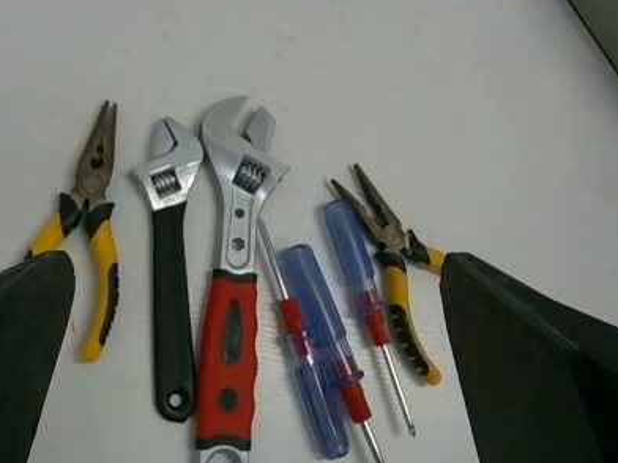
**If a scanner bar swept this photo starting at its right side, which would it pass over sooner, the yellow-handled pliers near (84, 207) or the red-handled wrench near (246, 172)?**
the red-handled wrench

**Which way should the camera pan to push the yellow-handled pliers near (84, 207) out of the frame as quickly as possible: right or left?**
right

